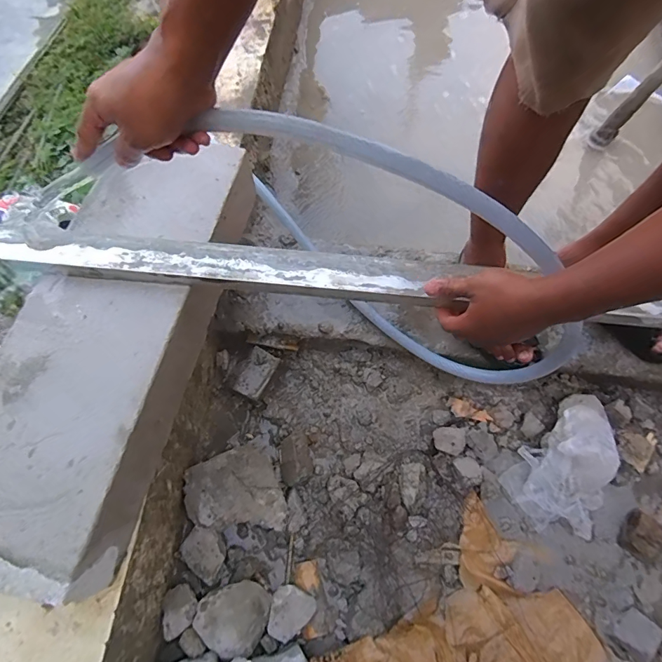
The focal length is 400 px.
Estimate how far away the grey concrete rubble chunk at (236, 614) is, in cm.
56.7
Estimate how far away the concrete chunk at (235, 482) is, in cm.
62.7
